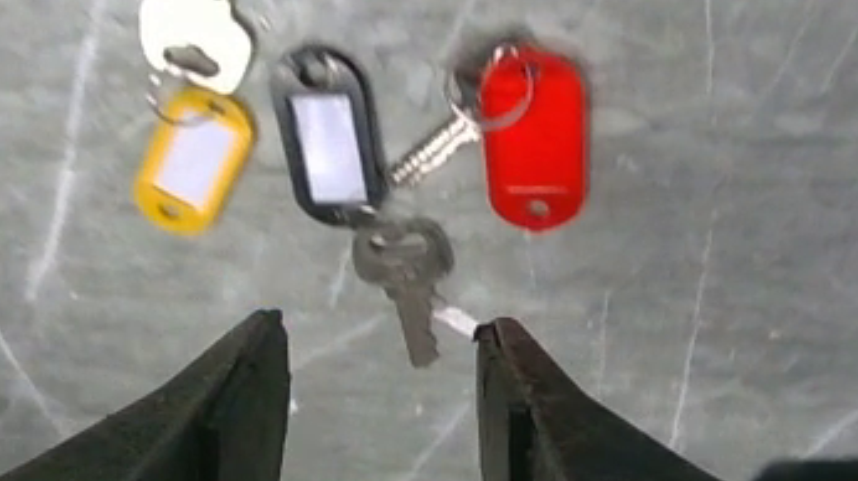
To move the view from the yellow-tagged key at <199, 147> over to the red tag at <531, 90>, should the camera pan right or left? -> right
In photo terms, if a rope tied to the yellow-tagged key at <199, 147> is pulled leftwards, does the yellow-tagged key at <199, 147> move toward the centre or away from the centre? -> away from the centre
